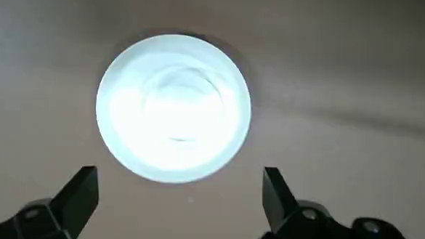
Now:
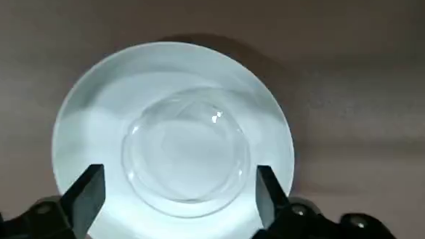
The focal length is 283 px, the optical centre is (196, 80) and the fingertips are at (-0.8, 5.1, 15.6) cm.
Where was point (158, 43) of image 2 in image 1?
[173, 35]
